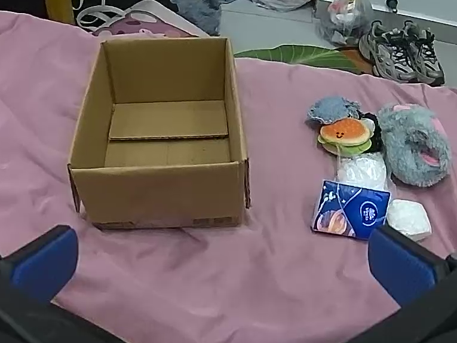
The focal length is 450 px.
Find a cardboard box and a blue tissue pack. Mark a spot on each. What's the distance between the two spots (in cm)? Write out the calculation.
Cardboard box: at (147, 138), depth ≈ 50.2 cm
Blue tissue pack: at (350, 211), depth ≈ 41.8 cm
Difference across the image ≈ 22.1 cm
Depth difference = 50.2 - 41.8 = 8.4 cm
Distance = √(difference across the image² + depth difference²) = √(22.1² + 8.4²) = 23.6 cm
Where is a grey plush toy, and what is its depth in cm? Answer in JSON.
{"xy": [416, 146], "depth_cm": 45.8}
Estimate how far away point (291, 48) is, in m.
1.40
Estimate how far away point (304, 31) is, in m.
1.47
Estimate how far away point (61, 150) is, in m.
0.49
